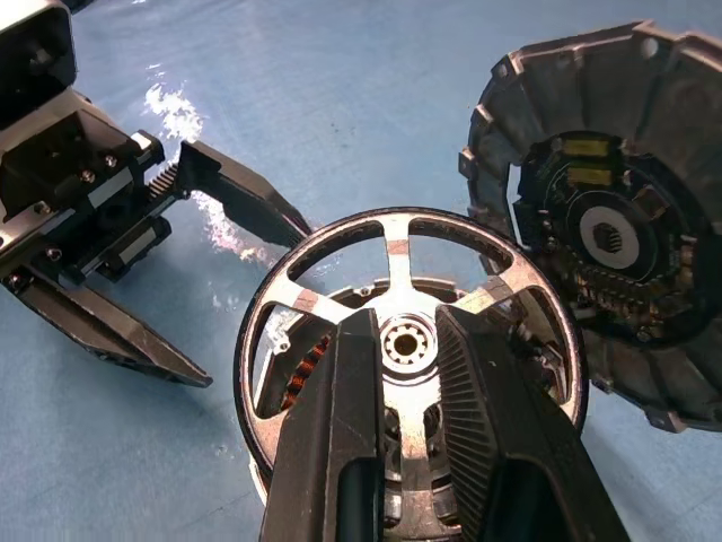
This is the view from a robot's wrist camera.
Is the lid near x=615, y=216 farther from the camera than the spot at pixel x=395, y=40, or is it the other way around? Farther: the spot at pixel x=395, y=40
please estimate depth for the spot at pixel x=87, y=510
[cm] About 15.2 cm.
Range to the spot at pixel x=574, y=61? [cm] 8.2 cm or so.
